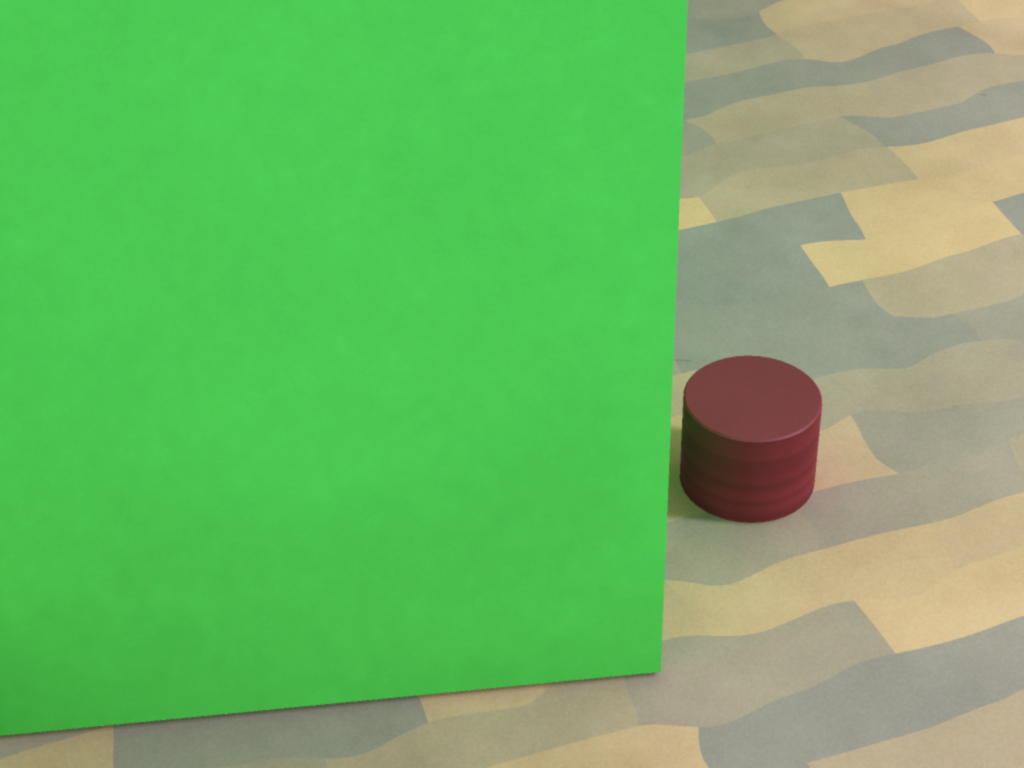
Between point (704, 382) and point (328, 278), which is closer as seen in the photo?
point (328, 278)

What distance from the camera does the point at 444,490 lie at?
41.3cm

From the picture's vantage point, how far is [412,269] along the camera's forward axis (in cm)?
37.9

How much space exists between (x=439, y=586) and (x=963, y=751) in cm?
11.6

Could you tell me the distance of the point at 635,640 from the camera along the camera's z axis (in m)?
0.45

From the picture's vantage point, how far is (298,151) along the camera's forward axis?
36.1 centimetres

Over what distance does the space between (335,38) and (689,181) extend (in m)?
0.28

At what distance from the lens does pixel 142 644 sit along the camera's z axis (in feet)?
1.41

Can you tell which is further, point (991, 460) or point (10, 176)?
point (991, 460)

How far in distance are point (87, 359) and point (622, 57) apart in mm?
114

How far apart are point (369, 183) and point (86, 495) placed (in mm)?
89

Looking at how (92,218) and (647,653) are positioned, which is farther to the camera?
(647,653)

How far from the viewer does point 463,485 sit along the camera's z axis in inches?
16.27

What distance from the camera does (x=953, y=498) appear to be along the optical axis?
0.50 metres

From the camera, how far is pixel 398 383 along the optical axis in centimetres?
39.5

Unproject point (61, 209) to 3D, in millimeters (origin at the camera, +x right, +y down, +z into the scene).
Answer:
(-79, -31, 363)

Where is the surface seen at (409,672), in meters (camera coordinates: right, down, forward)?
(-0.022, 0.062, 0.444)
